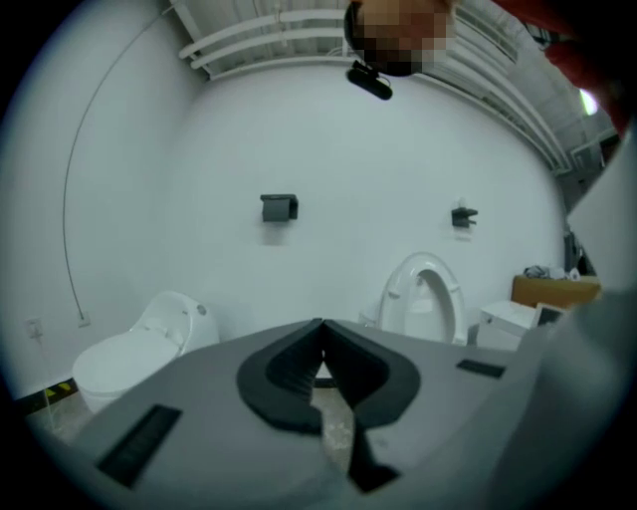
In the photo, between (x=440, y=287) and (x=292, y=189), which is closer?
(x=440, y=287)

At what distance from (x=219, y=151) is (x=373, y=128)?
104.1 cm

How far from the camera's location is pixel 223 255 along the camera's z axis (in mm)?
784

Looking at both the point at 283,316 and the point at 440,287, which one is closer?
the point at 440,287

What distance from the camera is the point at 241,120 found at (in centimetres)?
79.8

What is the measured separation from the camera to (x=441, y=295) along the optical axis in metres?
0.438

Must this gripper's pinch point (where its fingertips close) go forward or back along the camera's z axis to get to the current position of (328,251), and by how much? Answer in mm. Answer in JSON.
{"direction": "forward", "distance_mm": 665}

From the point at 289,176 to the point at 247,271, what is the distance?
58.1 centimetres

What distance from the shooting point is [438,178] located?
2.525 feet

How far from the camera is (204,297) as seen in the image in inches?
30.64

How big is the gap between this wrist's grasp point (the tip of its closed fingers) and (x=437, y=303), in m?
0.559

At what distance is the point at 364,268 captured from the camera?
0.769 metres

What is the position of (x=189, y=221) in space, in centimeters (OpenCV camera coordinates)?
(-84.2, -19.6, 78.9)

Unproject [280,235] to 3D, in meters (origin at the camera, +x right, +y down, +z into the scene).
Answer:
(-0.206, -0.086, 0.782)

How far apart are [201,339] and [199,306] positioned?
0.450ft

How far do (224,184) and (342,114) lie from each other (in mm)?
902

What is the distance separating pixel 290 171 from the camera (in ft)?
2.581

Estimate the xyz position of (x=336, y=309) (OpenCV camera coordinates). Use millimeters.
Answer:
(97, 309, 767)

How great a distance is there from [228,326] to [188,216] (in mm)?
750

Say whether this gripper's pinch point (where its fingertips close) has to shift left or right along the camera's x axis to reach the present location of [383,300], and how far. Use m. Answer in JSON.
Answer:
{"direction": "right", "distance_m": 0.194}

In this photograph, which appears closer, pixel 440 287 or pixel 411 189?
pixel 440 287

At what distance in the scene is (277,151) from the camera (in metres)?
0.790

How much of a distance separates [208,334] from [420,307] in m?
0.846

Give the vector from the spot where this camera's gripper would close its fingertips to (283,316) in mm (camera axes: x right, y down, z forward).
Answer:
(-203, 301, 662)

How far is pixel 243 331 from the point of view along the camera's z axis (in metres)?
0.771
